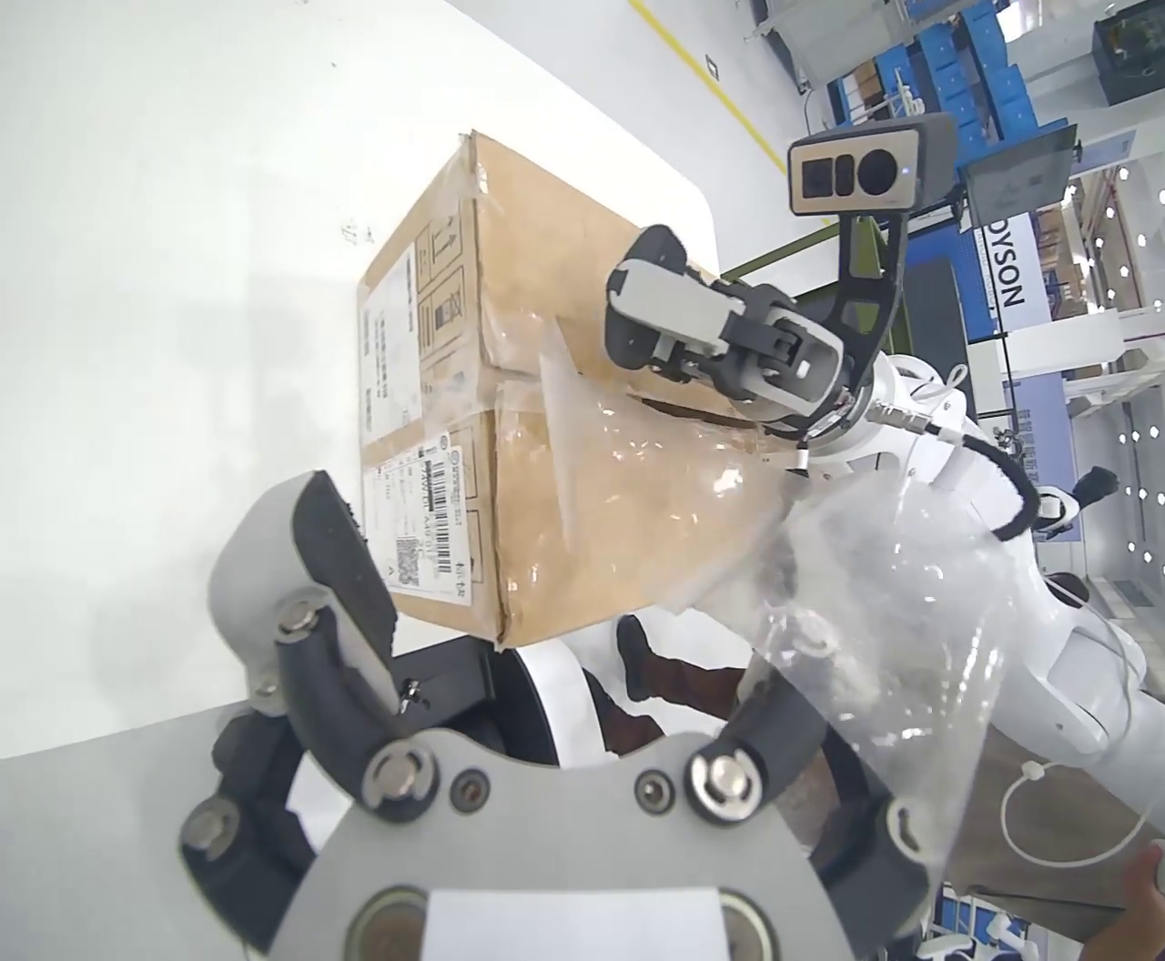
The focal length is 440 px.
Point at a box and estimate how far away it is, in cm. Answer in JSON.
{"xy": [499, 251], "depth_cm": 20.7}
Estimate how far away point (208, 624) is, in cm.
24.4
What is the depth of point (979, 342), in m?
4.357
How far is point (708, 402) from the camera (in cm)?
32.2
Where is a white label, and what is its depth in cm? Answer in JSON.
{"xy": [414, 499], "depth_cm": 24.1}
